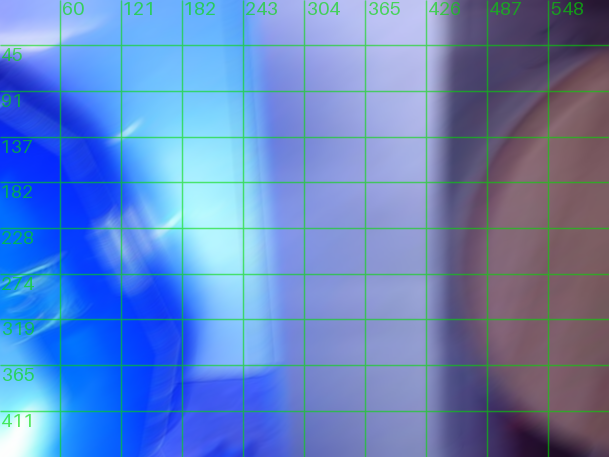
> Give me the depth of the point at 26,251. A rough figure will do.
Roughly 68 cm from the viewpoint.
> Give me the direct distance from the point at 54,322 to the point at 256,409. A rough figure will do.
33 cm or so.
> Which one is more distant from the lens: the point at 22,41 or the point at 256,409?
The farther one is the point at 256,409.
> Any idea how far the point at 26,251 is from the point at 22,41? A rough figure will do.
About 24 cm.
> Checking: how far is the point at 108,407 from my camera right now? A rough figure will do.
Its depth is about 75 cm.
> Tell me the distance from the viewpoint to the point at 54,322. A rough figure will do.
About 70 cm from the camera.
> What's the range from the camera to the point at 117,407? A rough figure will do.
Its depth is about 75 cm.
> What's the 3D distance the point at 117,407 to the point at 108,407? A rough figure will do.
Close to 1 cm.
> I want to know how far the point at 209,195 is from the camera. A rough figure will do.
Estimated at 78 cm.
